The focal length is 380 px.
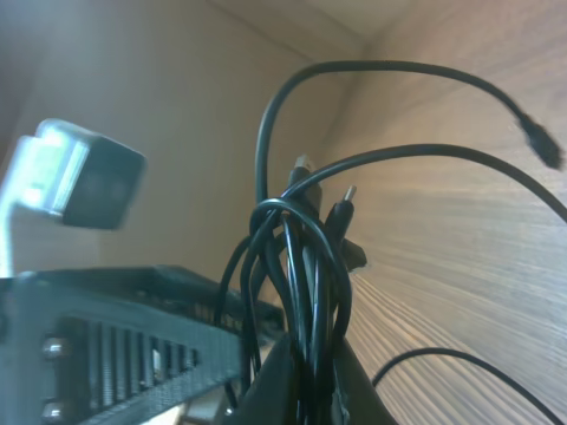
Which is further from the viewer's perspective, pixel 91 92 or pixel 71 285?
pixel 91 92

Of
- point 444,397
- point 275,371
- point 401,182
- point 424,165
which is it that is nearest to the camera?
point 275,371

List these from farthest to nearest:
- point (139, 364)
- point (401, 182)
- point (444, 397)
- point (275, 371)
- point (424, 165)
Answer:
1. point (401, 182)
2. point (424, 165)
3. point (444, 397)
4. point (139, 364)
5. point (275, 371)

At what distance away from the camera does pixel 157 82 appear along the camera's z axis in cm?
83.9

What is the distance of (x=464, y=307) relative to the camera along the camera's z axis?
0.303m

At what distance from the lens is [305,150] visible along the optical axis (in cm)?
88.0

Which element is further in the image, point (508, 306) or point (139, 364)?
point (508, 306)

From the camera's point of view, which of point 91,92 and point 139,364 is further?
point 91,92

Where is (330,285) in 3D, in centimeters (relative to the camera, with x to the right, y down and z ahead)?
(1.2, 1.8, 9.6)

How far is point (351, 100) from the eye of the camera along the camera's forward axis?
833 mm

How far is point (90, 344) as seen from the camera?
0.452 feet

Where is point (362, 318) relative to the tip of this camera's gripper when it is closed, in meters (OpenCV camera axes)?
(0.086, 0.091, 0.353)

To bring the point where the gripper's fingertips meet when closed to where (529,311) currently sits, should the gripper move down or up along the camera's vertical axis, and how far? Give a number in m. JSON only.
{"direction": "down", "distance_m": 0.033}

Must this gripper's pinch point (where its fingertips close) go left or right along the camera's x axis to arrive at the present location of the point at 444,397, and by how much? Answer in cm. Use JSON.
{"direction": "right", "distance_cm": 11.8}

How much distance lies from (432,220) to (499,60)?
0.183 metres

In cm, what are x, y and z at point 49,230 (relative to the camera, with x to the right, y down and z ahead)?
(-10.2, 0.8, 17.5)

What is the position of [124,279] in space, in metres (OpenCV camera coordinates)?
(-0.076, 0.032, 0.191)

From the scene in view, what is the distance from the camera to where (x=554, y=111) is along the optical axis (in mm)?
289

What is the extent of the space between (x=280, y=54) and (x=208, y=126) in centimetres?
22.9

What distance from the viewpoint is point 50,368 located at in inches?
5.21

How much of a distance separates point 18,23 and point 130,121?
0.282 m

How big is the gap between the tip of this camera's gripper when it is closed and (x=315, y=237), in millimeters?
29

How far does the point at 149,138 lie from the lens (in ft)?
2.769

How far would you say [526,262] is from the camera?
0.263 m

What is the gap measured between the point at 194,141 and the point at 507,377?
74.9 centimetres

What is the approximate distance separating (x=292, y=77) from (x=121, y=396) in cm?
77.0

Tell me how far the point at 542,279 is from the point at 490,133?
0.163 metres
